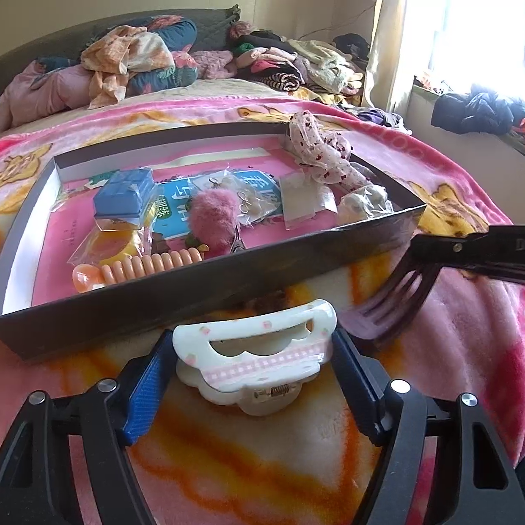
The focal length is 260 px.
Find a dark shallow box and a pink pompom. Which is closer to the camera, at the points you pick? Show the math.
Dark shallow box: pixel (86, 320), depth ≈ 9.6 cm
Pink pompom: pixel (213, 213), depth ≈ 14.5 cm
Depths: 9.6 < 14.5
Closer to the camera: dark shallow box
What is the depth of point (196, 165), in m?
0.26
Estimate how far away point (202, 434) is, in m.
0.10
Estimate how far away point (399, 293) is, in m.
0.15
